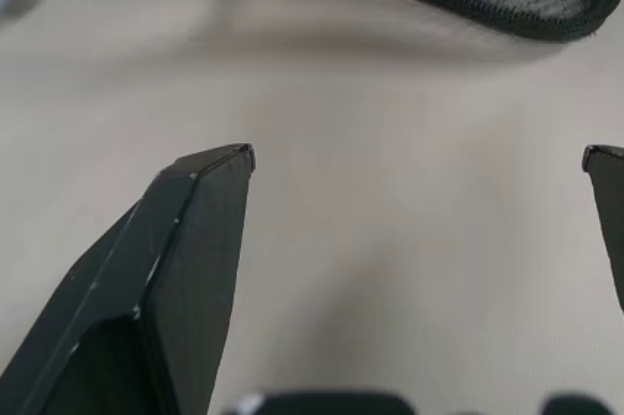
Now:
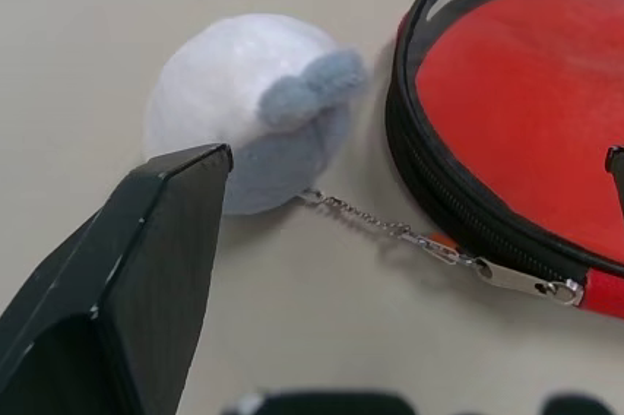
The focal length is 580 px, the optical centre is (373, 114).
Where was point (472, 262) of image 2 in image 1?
moved
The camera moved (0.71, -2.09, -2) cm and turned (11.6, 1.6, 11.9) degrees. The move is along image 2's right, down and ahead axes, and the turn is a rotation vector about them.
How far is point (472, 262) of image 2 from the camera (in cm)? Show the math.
Same point in image 1: it moved, so can't triangulate
Depth ≈ 19.1 cm
